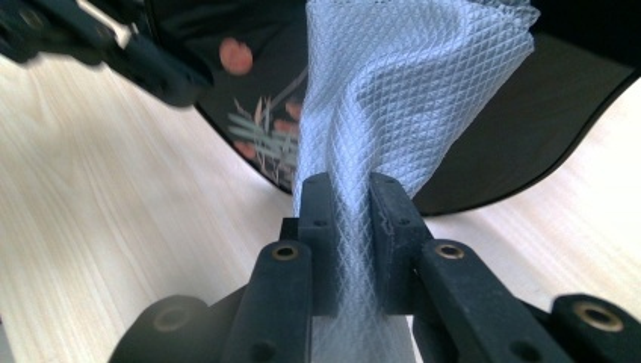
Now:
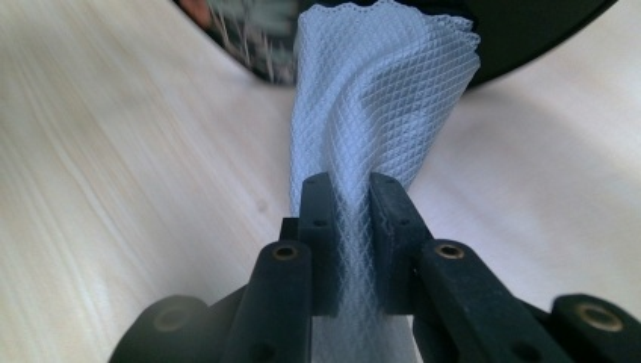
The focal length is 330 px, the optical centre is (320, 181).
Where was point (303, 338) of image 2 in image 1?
on the gripper
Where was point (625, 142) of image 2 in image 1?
[552, 263]
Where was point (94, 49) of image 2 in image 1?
[148, 148]
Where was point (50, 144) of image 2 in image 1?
[108, 227]
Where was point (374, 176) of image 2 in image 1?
on the gripper
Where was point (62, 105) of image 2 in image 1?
[119, 194]
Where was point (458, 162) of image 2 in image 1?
hidden
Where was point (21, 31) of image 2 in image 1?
[89, 126]
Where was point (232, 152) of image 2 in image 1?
[257, 247]
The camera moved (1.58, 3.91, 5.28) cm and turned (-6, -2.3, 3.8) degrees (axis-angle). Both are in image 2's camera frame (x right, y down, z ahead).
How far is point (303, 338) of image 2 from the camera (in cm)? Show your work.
In image 1: it moves with the camera, so can't triangulate
Depth: about 4.8 cm
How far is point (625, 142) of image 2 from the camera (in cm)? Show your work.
In image 1: (552, 263)
Lens distortion: small
Corrected for the turn = (552, 263) rotated by (6, 2.3, -3.8) degrees = (572, 213)
Disparity in y = 213 - 142 = 71 px
Pixels from centre = 213 - 181 = 32 px
Depth = (focal length * move down - pixels from centre * move ahead) / disparity = (330 * 3.91 - 32 * 5.28) / 71 = (1290.3 - 168.96) / 71 = 1121.34 / 71 = 15.8 cm
